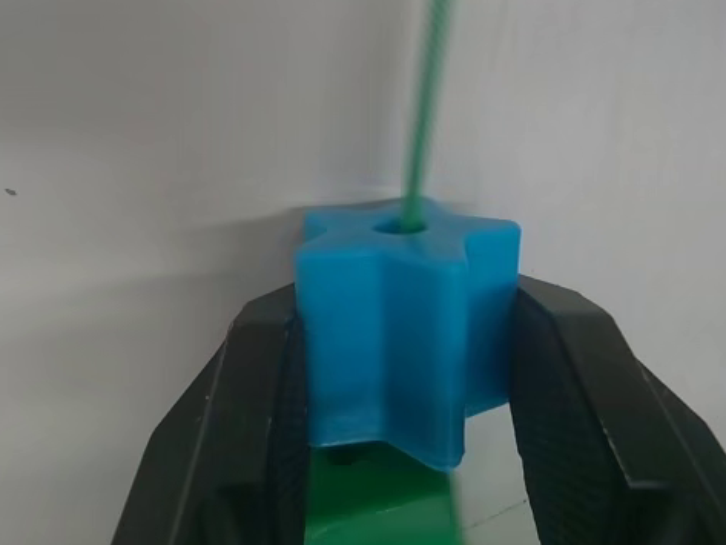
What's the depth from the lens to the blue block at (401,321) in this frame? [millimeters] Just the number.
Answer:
81
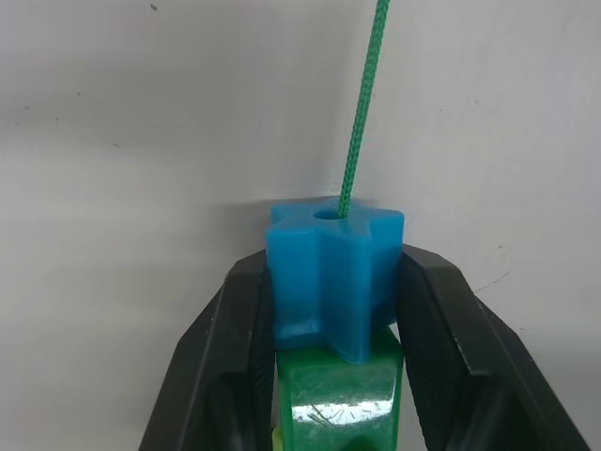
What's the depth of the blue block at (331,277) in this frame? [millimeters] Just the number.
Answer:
78
